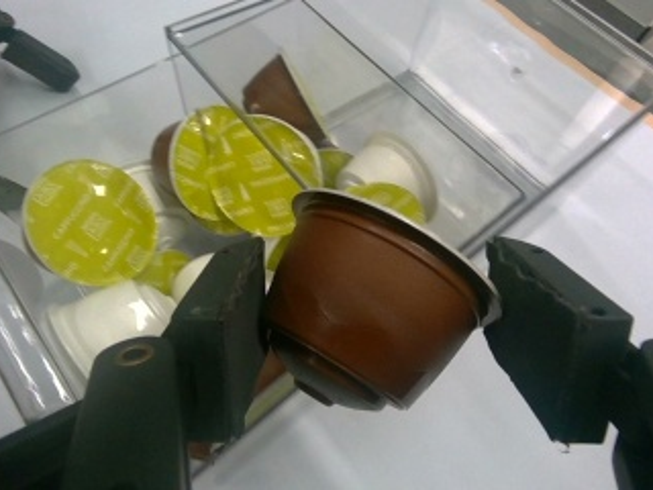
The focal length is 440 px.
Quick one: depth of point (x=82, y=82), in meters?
0.316 meters
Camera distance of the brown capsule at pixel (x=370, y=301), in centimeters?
7.0 centimeters
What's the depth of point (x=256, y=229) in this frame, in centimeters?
20.5 centimeters
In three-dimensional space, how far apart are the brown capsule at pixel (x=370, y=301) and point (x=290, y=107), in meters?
0.155 meters
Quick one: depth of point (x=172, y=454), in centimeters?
4.9 centimeters
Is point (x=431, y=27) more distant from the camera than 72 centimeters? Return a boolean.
False
